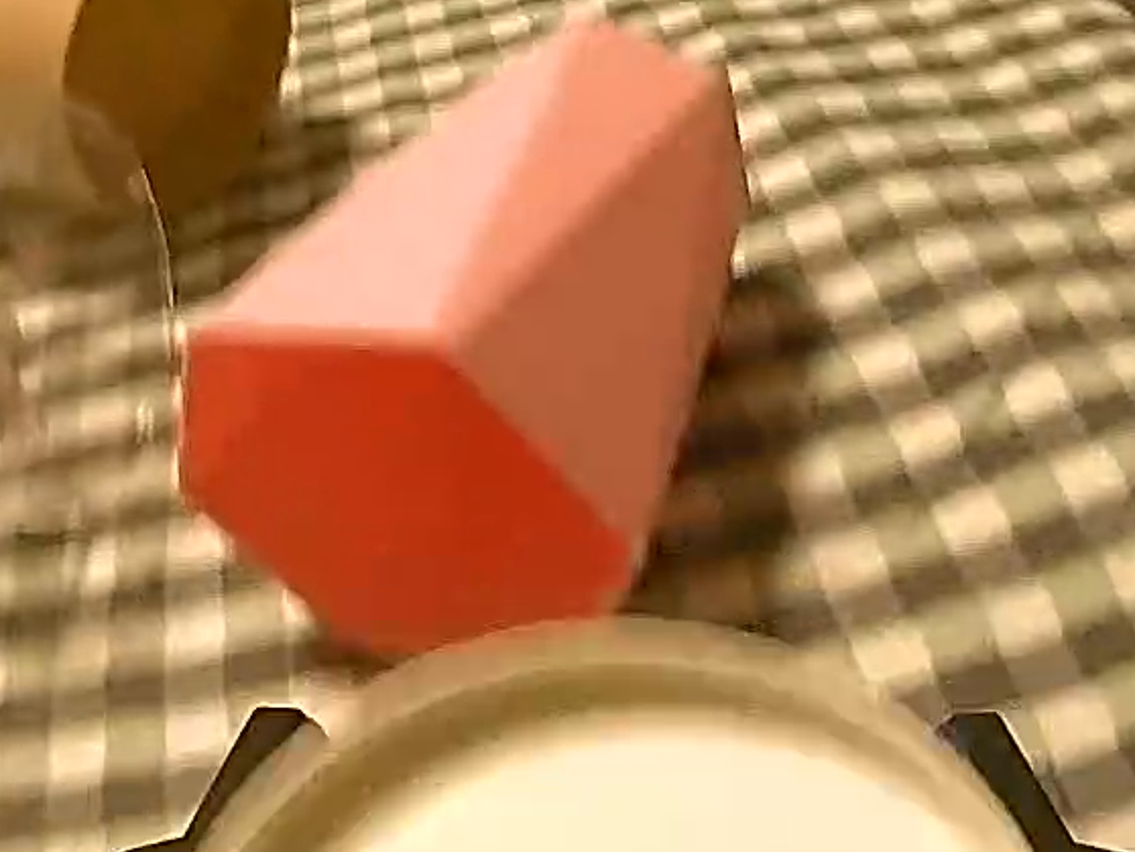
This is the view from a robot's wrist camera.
Check this for me: is the pink faceted cup narrower than 13 cm? Reply YES or NO. YES.
The pink faceted cup stays put; if you carried the brown paper tub @ (55, 23) there, would you move it right or left across the image? right
If the robot picked up the brown paper tub @ (55, 23) and set it down at the pink faceted cup, would the object move farther from the camera or closer to the camera? closer
In this photo, would you say the pink faceted cup is down or up from the brown paper tub @ (55, 23)? down
